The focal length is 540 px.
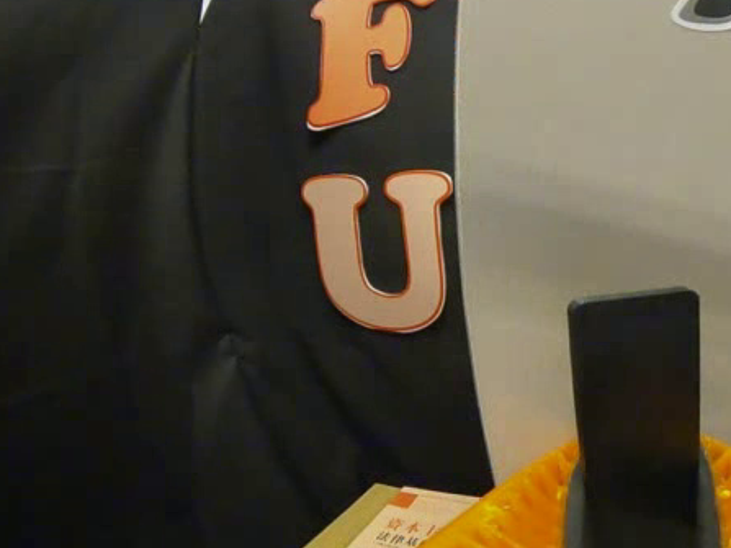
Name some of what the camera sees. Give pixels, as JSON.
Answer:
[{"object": "dark upright bar handle", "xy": [638, 378]}]

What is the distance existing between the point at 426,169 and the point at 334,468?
67.8cm

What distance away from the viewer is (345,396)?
38.22 inches

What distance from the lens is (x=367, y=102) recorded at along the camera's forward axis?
841 millimetres

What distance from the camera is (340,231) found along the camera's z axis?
2.932 ft

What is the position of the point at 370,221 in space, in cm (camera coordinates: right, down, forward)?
(0.7, -9.2, 85.4)

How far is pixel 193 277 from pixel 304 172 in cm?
32.8

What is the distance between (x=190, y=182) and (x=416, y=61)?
0.525 meters

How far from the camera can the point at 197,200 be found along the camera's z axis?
3.372ft

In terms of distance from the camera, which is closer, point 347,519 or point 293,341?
point 347,519

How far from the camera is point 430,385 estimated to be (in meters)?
0.852

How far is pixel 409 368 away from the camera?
2.850 feet

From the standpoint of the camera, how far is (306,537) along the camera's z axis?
100.8cm

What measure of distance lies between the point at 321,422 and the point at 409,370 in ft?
0.883

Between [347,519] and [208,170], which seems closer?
[347,519]

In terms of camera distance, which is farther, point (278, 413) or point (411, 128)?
point (278, 413)

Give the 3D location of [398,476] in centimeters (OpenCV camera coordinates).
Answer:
(2.2, 42.5, 95.4)

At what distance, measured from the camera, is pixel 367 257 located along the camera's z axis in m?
0.869
